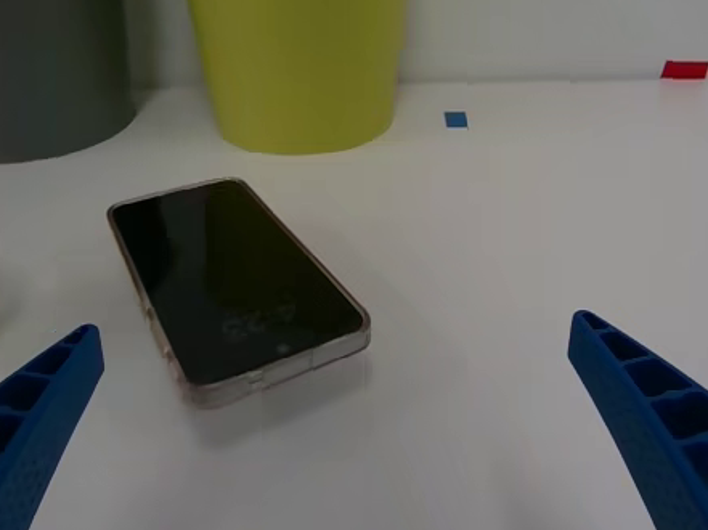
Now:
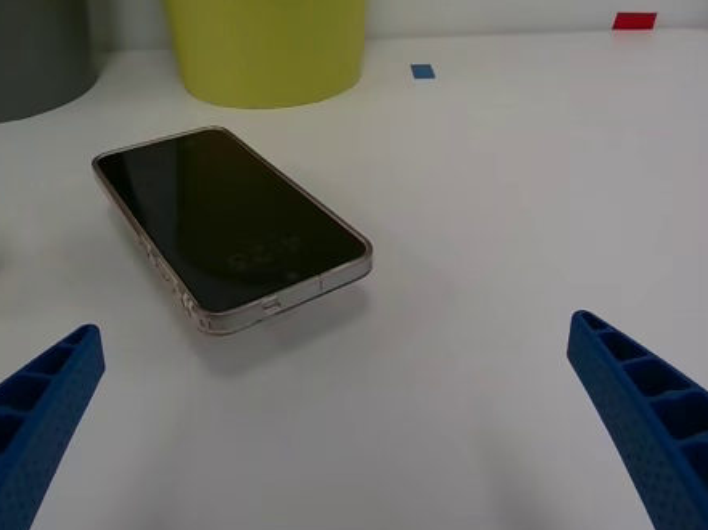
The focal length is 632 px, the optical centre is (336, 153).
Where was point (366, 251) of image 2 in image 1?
[363, 324]
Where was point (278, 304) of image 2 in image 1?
[264, 379]
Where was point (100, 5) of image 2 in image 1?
[142, 44]
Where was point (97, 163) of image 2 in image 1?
[112, 212]
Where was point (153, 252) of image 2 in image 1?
[149, 313]
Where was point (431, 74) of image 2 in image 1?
[464, 123]
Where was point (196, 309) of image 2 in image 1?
[181, 380]
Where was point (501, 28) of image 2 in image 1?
[543, 74]
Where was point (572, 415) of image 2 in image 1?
[573, 521]
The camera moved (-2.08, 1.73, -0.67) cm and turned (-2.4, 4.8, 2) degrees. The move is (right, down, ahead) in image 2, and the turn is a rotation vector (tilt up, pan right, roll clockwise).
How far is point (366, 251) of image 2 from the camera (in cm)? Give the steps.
Same point in image 1: (363, 324)
Lens distortion: small
Corrected for the turn = (363, 324) rotated by (2.4, -4.8, -2) degrees = (315, 296)
Shift in x = 315 − 366 = -51 px
Pixels from centre = 315 − 336 = -21 px
Depth = (focal length × move right − pixels from centre × move ahead) / shift = (632 × (-2.08) − (-21) × (-0.67)) / (-51) = (-1314.56 − 14.07) / (-51) = -1328.63 / (-51) = 26.1 cm
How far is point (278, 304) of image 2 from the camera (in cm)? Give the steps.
Same point in image 1: (264, 379)
Lens distortion: small
Corrected for the turn = (264, 379) rotated by (2.4, -4.8, -2) degrees = (219, 355)
Shift in x = 219 − 278 = -59 px
Pixels from centre = 219 − 336 = -117 px
Depth = (focal length × move right − pixels from centre × move ahead) / shift = (632 × (-2.08) − (-117) × (-0.67)) / (-59) = (-1314.56 − 78.39) / (-59) = -1392.95 / (-59) = 23.6 cm
